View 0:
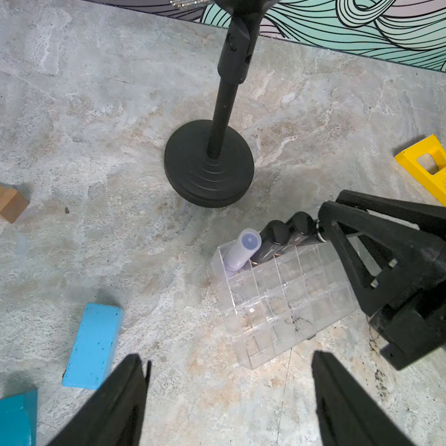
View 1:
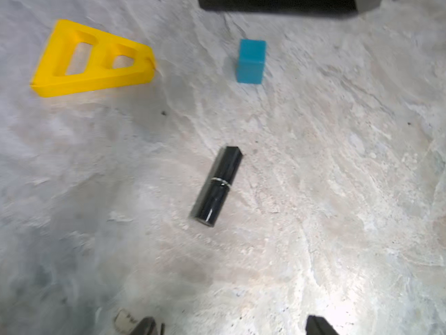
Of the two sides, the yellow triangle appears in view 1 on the left.
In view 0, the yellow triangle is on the right.
